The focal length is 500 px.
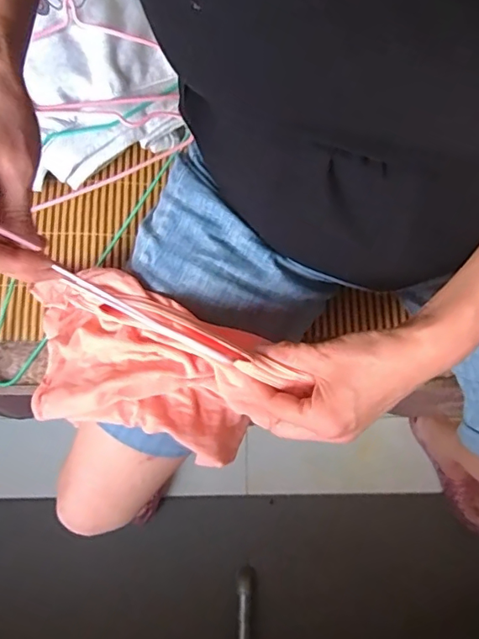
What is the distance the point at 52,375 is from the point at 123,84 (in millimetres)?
299

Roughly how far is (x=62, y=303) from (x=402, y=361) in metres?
0.333

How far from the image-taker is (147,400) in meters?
0.424

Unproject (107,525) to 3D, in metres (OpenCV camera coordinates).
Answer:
(-0.123, 0.192, 0.466)

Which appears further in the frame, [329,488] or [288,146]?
[329,488]

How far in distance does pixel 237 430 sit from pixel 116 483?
124 millimetres

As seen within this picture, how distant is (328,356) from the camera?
334 millimetres

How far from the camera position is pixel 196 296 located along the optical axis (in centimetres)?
43.2

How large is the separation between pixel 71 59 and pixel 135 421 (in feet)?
1.179

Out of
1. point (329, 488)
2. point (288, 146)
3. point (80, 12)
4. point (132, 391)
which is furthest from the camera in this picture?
point (329, 488)

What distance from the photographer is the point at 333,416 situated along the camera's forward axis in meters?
0.324

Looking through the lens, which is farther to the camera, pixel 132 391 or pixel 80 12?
pixel 80 12

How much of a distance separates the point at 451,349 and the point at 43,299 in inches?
15.08

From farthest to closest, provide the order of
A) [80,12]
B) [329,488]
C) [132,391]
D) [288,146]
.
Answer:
[329,488], [80,12], [132,391], [288,146]

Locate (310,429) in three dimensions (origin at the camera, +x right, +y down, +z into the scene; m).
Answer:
(0.048, 0.074, 0.340)

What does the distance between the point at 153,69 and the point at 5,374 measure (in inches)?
13.77

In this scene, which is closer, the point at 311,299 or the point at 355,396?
the point at 355,396

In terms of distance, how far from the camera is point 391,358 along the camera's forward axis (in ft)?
1.038

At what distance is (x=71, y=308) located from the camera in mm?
497

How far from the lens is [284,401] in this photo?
34.4 cm

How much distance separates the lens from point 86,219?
530 millimetres

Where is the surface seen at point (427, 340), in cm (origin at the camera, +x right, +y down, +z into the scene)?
(11.4, 1.3, 31.0)

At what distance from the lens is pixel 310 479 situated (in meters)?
0.973
